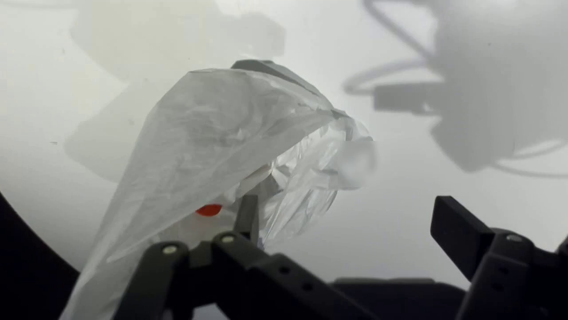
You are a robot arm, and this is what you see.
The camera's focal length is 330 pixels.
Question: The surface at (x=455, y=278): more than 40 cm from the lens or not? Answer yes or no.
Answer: yes

